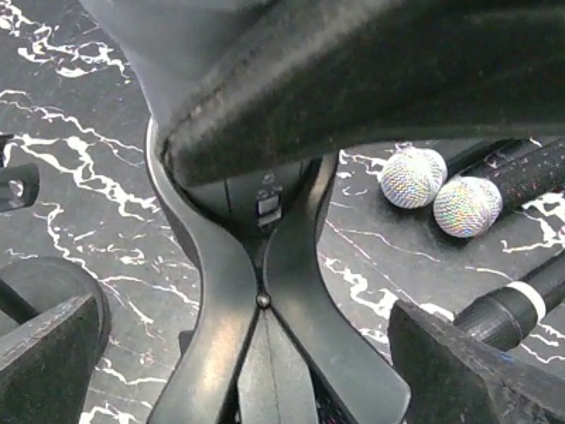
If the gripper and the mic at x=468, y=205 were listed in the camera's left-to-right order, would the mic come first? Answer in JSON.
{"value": "no"}
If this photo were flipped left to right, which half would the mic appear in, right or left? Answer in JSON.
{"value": "left"}
